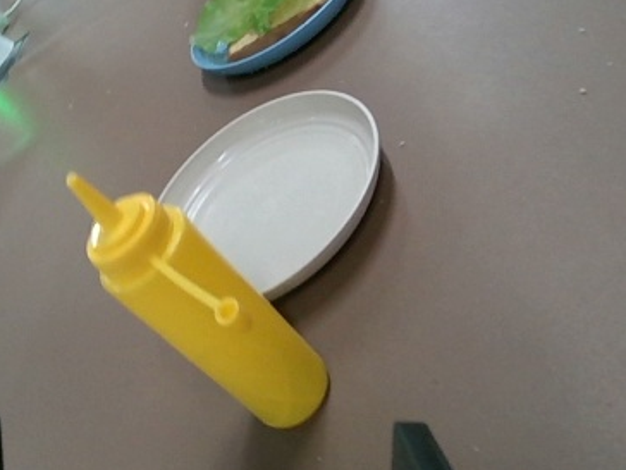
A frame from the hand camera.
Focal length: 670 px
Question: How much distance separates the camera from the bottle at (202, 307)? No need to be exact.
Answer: The bottle at (202, 307) sits about 29 centimetres away.

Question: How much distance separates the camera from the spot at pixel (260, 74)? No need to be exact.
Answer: The spot at pixel (260, 74) sits about 63 centimetres away.

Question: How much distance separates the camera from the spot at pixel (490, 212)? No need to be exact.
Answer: The spot at pixel (490, 212) sits about 38 centimetres away.

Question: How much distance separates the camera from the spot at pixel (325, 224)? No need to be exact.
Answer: The spot at pixel (325, 224) sits about 44 centimetres away.

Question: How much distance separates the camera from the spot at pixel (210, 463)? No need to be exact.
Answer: The spot at pixel (210, 463) sits about 37 centimetres away.

